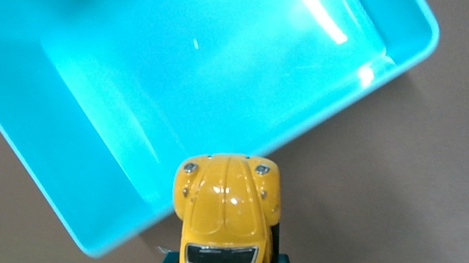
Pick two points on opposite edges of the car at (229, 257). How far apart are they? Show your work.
True size ≈ 4.2 cm
Endpoints: (179, 257), (274, 257)
Apparent size = 274 - 179 = 95 px
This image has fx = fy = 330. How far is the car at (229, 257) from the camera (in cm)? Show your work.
Distance = focal length × true size / apparent size = 330 × 4.2 / 95 = 14.6 cm
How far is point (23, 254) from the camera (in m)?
0.447
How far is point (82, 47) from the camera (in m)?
0.365
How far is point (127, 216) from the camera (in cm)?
35.0
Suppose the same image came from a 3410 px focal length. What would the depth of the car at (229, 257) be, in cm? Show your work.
Distance = focal length × true size / apparent size = 3410 × 4.2 / 95 = 150.8 cm
